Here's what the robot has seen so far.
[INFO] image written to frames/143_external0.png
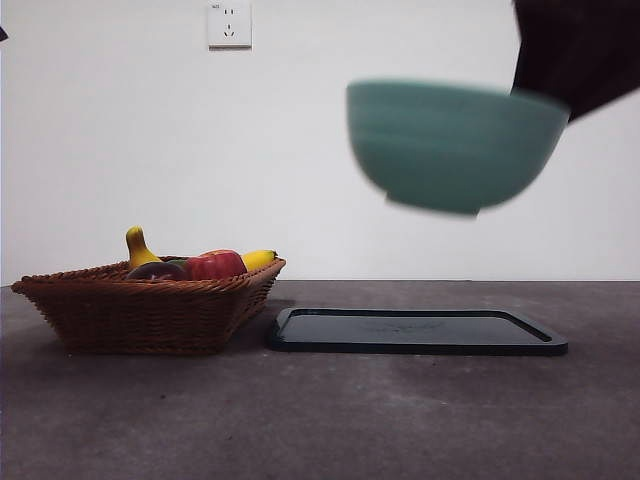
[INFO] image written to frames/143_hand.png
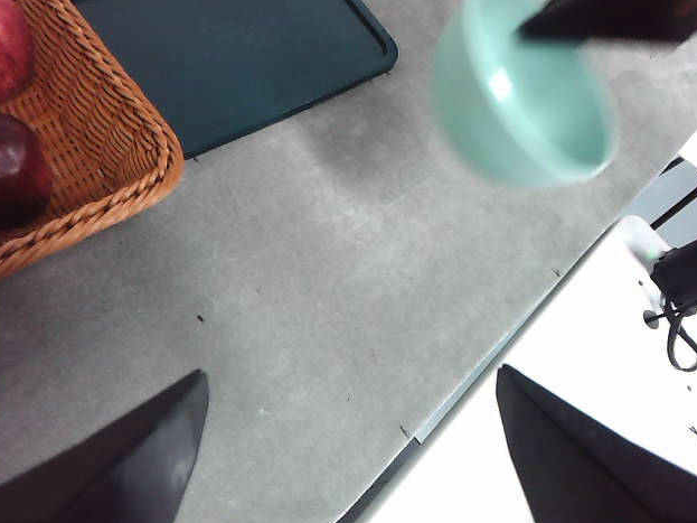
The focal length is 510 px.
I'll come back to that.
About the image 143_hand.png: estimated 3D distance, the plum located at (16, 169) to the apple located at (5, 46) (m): 0.076
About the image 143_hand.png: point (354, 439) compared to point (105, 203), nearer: point (105, 203)
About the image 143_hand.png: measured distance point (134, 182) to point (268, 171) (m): 0.111
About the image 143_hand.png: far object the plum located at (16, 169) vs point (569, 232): point (569, 232)
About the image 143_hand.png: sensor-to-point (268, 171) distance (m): 0.401
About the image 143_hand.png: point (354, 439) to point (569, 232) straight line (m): 0.302
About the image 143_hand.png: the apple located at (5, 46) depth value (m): 0.287
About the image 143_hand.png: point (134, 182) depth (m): 0.317
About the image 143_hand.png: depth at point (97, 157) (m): 0.338
